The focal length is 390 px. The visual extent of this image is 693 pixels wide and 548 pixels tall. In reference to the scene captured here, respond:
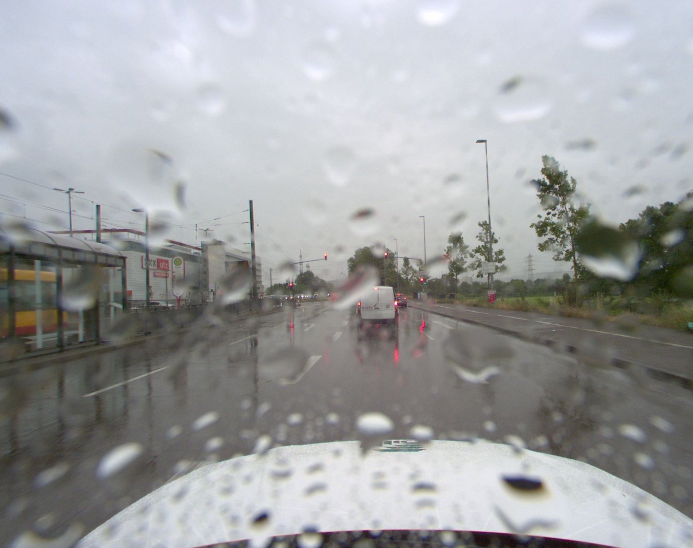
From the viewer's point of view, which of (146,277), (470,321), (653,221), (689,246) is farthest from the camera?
(653,221)

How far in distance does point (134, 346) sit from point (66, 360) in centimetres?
264

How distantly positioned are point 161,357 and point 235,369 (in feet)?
29.2

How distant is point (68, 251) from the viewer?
1125 cm

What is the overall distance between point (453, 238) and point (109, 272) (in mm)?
36360

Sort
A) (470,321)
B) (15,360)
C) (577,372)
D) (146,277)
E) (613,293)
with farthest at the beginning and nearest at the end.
1. (613,293)
2. (470,321)
3. (146,277)
4. (15,360)
5. (577,372)

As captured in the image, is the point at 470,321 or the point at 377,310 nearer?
the point at 377,310

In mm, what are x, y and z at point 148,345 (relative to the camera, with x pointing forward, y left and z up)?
(12657, 5975, -2204)

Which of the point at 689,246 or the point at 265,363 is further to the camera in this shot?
the point at 689,246

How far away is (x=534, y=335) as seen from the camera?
11495 millimetres

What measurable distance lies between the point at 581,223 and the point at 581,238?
0.95 metres

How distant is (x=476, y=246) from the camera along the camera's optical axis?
3308 cm

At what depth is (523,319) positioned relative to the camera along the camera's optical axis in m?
16.2

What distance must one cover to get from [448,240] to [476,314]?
939 inches

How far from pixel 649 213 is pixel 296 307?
44604 mm

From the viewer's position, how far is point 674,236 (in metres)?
36.0

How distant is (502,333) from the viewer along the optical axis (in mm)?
13408

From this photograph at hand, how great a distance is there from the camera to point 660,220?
1730 inches

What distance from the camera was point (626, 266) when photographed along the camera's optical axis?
4706 centimetres

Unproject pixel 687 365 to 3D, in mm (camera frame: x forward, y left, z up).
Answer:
(6117, -5900, -1555)

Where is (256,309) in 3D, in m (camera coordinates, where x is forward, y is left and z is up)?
(29.58, 6.39, -2.65)

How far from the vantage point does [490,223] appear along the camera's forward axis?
27831 millimetres

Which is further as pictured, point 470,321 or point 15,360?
point 470,321
